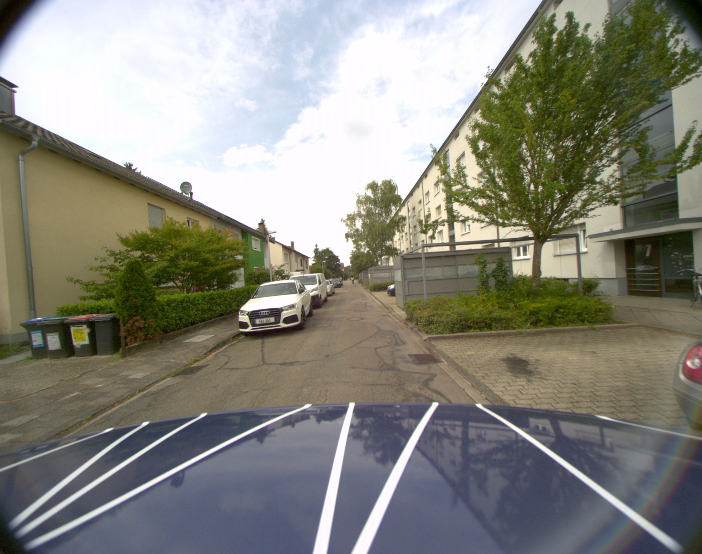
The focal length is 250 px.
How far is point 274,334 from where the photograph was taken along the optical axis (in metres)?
7.82

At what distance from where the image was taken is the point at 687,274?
784cm

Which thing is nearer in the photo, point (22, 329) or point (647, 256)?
point (22, 329)

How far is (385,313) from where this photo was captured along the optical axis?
1059 cm

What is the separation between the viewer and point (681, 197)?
7.56 meters

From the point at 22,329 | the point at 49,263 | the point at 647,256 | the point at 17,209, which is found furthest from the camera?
the point at 647,256

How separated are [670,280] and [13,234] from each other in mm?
19724

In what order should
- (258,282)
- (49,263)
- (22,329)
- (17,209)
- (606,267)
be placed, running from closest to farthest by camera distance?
(22,329), (17,209), (49,263), (606,267), (258,282)

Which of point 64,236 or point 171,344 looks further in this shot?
point 64,236

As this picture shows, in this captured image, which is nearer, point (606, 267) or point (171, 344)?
point (171, 344)

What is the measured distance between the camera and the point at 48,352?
5431mm

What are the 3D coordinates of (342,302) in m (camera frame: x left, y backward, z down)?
(0.61, -15.61, 1.47)

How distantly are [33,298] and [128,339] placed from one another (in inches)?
154

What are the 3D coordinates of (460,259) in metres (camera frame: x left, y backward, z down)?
(-4.33, -9.85, -0.80)

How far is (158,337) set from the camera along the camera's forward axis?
6390 mm

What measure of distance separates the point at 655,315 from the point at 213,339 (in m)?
12.6

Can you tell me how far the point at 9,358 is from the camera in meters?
5.99

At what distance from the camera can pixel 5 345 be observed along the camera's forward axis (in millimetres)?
6048

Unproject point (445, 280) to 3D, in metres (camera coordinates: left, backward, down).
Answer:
(-3.76, -9.98, 0.02)

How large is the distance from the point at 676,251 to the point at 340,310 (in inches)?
538

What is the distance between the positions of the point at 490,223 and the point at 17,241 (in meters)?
12.2

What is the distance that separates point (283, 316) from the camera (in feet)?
22.0

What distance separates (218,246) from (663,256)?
52.5ft
